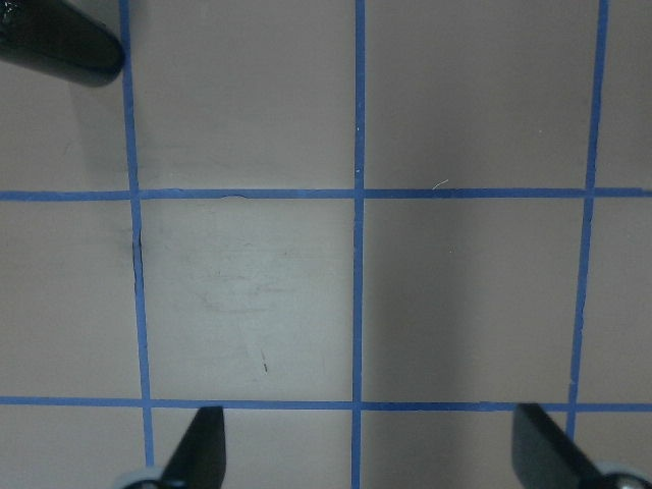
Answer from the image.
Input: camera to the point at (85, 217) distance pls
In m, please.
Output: 0.509 m
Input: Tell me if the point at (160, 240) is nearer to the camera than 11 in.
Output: No
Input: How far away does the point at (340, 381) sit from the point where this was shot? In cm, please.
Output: 52.9 cm
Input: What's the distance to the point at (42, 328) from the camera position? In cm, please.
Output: 52.8 cm
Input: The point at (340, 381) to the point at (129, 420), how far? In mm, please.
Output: 248 mm
